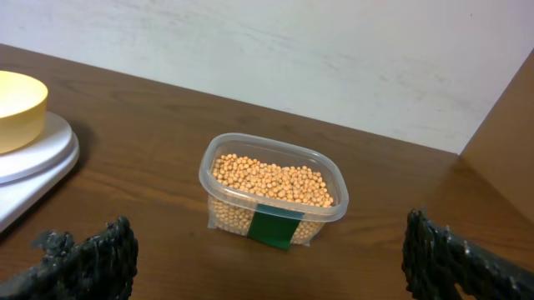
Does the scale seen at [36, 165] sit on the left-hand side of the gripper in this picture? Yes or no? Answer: yes
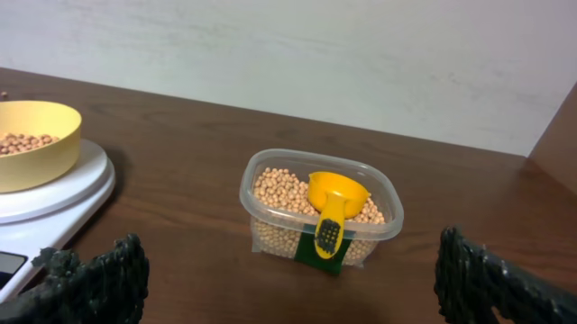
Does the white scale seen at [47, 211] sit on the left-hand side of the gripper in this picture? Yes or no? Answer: yes
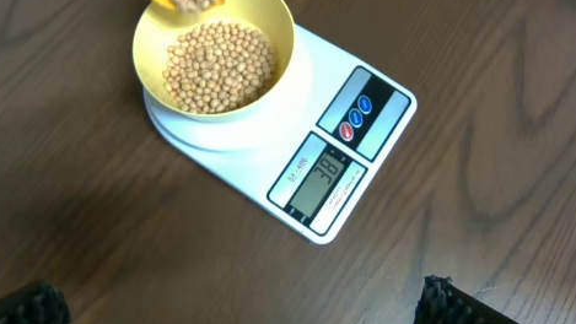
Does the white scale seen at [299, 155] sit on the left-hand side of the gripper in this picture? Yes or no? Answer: no
